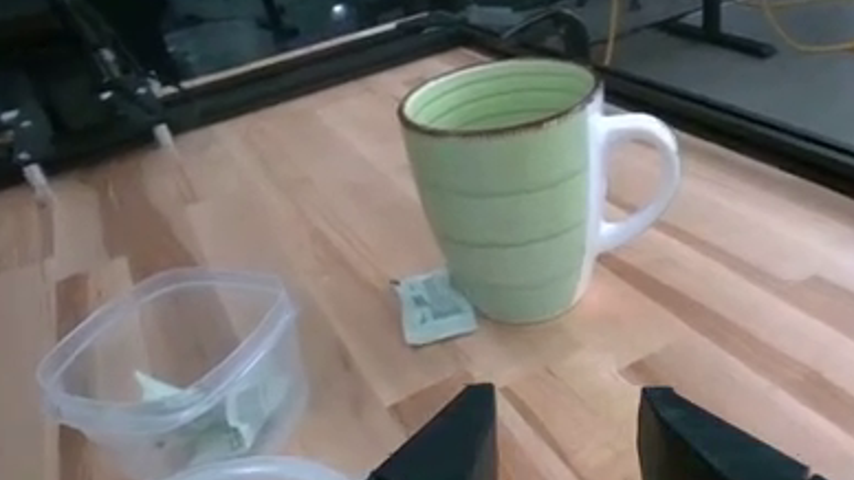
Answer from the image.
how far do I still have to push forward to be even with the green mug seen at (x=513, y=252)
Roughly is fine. 20 cm
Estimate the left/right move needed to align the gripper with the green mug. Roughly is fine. left: 1 cm
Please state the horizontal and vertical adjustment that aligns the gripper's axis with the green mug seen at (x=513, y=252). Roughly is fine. left: 1 cm, then down: 4 cm
